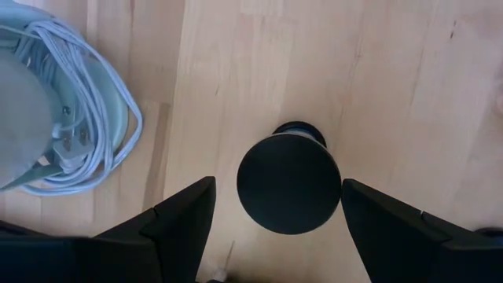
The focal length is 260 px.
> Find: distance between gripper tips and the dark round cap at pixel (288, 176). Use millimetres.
~8mm
